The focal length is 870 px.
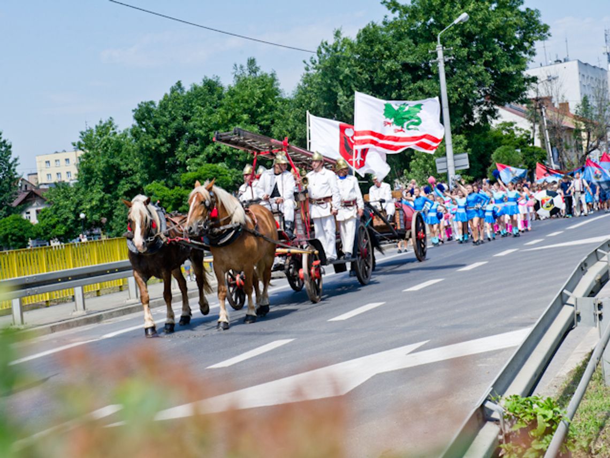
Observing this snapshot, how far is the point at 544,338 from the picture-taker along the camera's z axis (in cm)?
482

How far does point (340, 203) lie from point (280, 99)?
54269 millimetres

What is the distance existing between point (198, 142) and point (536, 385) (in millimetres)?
57891

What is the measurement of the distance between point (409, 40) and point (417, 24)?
1.33 metres

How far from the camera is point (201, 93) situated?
65.9 m

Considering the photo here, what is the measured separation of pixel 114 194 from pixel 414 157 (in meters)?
32.2

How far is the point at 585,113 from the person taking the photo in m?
78.2

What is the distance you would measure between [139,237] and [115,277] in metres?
6.08

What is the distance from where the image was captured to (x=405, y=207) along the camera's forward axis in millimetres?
18344

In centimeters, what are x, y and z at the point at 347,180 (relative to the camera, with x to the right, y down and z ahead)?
(68, -77, 1397)

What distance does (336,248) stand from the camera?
14.1 meters

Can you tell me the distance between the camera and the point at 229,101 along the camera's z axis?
62.2m

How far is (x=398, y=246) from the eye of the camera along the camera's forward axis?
23984 millimetres

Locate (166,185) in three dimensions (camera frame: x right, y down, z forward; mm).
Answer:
(-9838, -3121, 62125)

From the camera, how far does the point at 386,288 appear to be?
14188 millimetres

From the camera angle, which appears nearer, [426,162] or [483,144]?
[426,162]

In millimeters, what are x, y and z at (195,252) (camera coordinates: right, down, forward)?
(-1550, 326, 12375)

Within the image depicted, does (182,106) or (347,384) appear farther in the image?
(182,106)

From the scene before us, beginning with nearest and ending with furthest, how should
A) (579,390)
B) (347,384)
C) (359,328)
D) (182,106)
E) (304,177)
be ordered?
(347,384) < (579,390) < (359,328) < (304,177) < (182,106)

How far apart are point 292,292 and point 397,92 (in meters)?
32.4

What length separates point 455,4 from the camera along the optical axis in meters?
47.1

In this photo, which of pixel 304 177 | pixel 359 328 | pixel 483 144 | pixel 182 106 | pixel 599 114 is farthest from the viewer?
pixel 599 114

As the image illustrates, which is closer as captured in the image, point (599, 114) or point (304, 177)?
point (304, 177)
